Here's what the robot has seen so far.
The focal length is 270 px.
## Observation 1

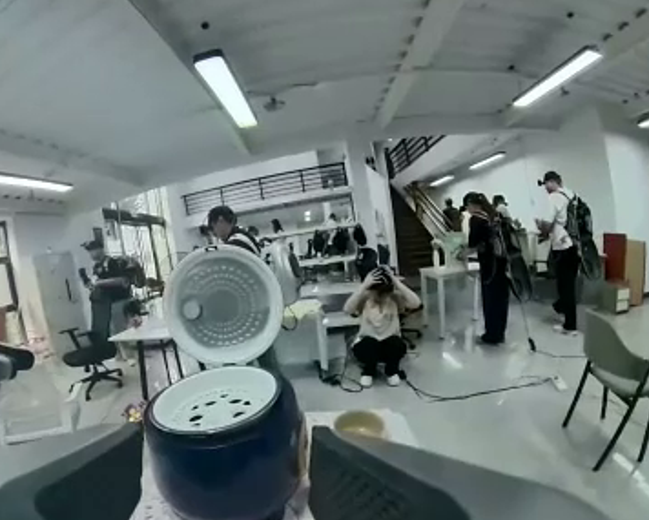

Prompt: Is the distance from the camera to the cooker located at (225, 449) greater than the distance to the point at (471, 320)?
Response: No.

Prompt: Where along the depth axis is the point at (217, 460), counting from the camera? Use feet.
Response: 1.0

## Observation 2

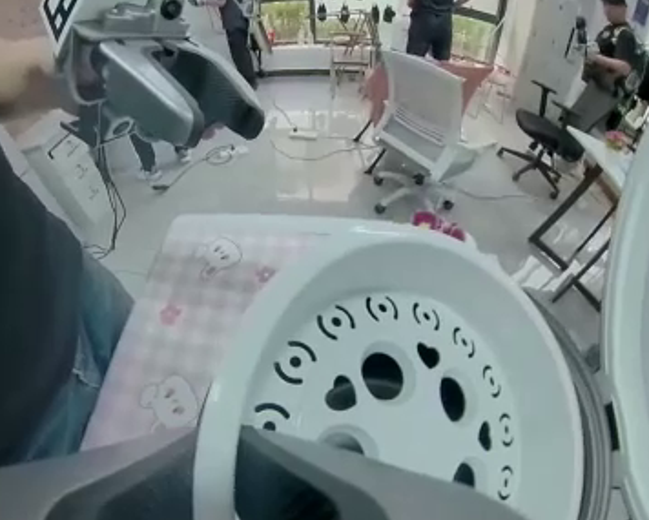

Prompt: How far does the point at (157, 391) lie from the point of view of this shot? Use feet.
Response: 1.0

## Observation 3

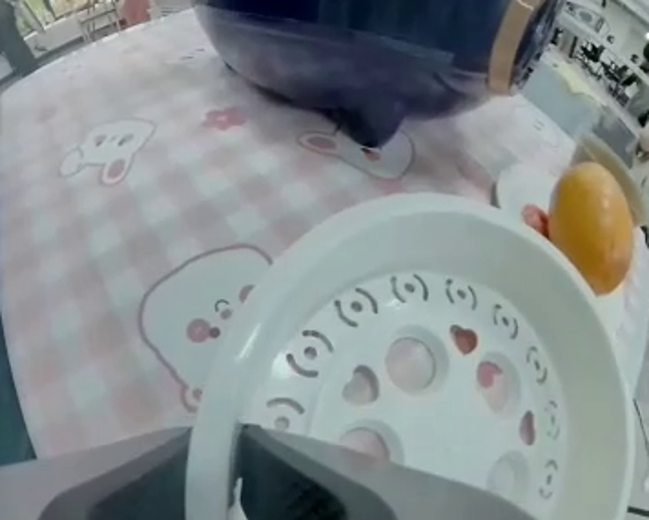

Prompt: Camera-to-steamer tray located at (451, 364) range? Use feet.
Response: 0.5

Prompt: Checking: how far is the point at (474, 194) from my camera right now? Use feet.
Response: 0.7

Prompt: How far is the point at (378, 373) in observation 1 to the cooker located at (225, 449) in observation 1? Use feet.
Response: 7.9

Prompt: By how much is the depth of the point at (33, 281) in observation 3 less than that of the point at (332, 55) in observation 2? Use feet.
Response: 10.2

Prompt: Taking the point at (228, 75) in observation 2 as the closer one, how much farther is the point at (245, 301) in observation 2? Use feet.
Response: 0.8

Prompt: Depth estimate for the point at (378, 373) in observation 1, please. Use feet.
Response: 8.2

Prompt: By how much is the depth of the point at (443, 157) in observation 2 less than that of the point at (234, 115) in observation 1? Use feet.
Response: 3.3

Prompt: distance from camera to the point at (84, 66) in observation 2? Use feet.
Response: 0.4

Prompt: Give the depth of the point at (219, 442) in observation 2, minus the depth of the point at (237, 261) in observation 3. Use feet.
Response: -0.2

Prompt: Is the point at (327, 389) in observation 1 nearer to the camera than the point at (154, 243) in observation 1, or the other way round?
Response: point at (327, 389) in observation 1

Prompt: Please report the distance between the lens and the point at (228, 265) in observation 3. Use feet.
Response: 0.5

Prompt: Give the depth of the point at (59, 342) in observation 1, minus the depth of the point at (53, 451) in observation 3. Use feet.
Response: 8.6

